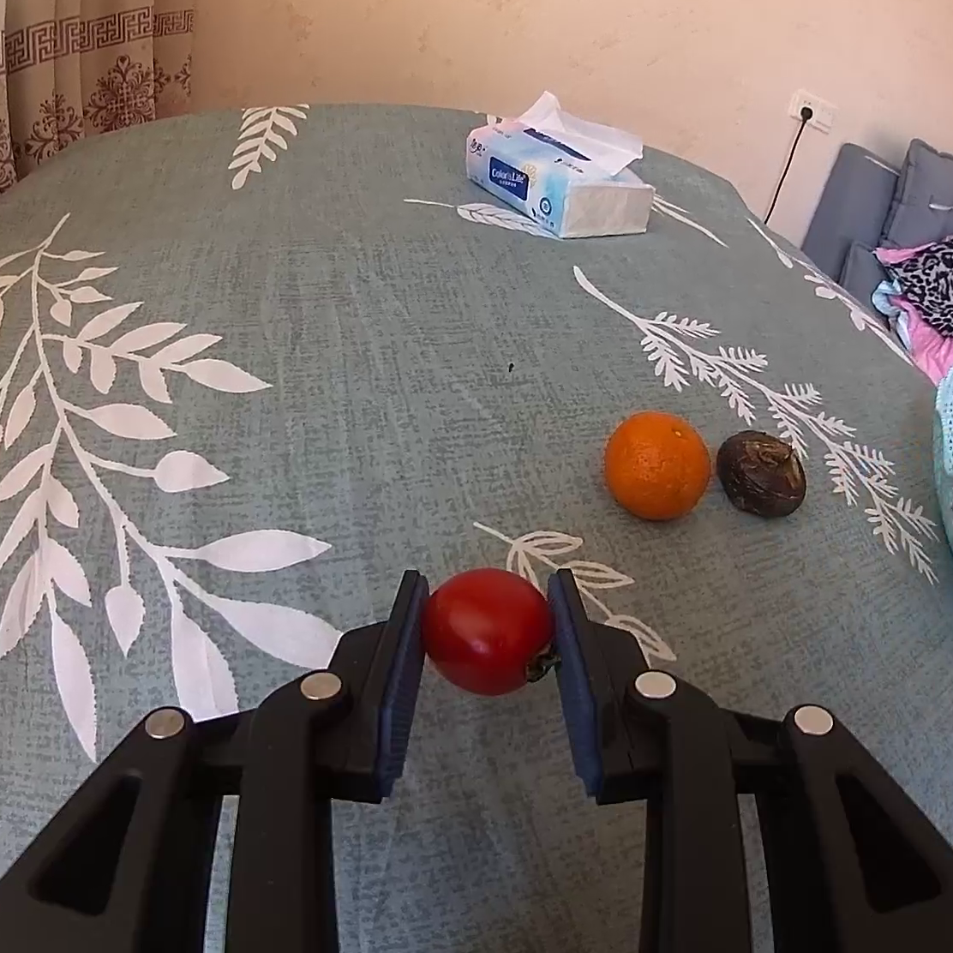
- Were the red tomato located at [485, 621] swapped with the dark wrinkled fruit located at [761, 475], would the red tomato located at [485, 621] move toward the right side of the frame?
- Yes.
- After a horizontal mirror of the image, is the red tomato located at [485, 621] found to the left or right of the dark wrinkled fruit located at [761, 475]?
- Right.
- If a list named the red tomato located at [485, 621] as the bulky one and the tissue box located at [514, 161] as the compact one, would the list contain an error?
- Yes.
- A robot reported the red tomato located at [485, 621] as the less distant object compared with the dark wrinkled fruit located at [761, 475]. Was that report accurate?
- Yes.
